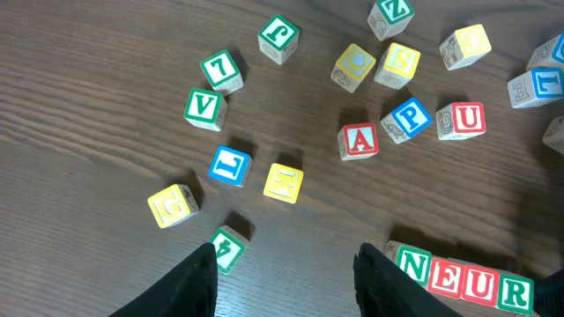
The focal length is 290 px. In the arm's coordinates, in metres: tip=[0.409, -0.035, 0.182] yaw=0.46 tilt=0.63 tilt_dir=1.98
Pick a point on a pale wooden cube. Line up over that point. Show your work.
Pale wooden cube: pixel (535, 89)
Going straight down, the gripper lands at: (276, 225)
Error right in the image: about 0.246 m
Error up in the image: about 0.130 m
Image right, in the arm's axes = (cos(yaw), sin(yaw)) = (cos(0.46), sin(0.46)) = (0.896, 0.444)
Image up, in the arm's axes = (-sin(yaw), cos(yaw)) = (-0.444, 0.896)
Move = error right * image right + error up * image up = 0.246 * (0.896, 0.444) + 0.130 * (-0.444, 0.896) = (0.163, 0.226) m
New position = tip + move = (0.409, -0.035) + (0.163, 0.226) = (0.572, 0.191) m
Length of the move = sqrt(0.163^2 + 0.226^2) = 0.279 m
Lined up already (within 0.02 m)? 0.279 >= 0.02, so no
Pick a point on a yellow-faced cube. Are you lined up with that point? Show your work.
Yellow-faced cube: pixel (173, 205)
Going straight down, the gripper lands at: (276, 225)
Error right in the image: about -0.092 m
Error up in the image: about 0.019 m
Image right, in the arm's axes = (cos(yaw), sin(yaw)) = (cos(0.46), sin(0.46)) = (0.896, 0.444)
Image up, in the arm's axes = (-sin(yaw), cos(yaw)) = (-0.444, 0.896)
Move = error right * image right + error up * image up = -0.092 * (0.896, 0.444) + 0.019 * (-0.444, 0.896) = (-0.091, -0.024) m
New position = tip + move = (0.409, -0.035) + (-0.091, -0.024) = (0.318, -0.059) m
Length of the move = sqrt((-0.091)^2 + (-0.024)^2) = 0.094 m
Lined up (within 0.02 m)? 0.094 >= 0.02, so no
